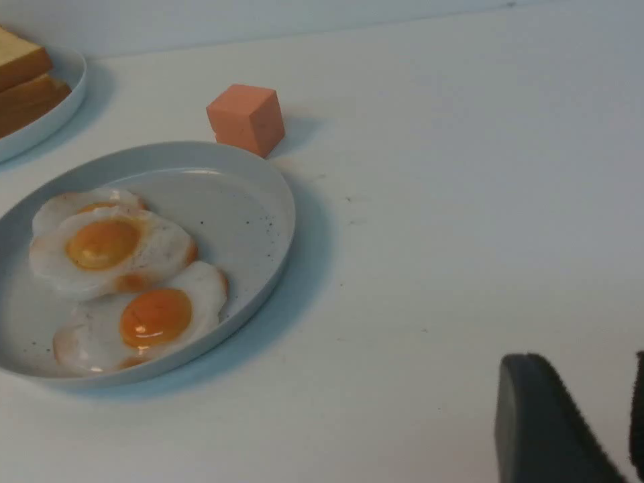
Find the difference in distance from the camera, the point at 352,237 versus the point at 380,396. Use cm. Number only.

9

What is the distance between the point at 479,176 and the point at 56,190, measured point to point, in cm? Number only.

28

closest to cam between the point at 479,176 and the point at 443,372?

point at 443,372

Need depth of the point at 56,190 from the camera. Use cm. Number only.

41

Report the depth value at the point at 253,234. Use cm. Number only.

38

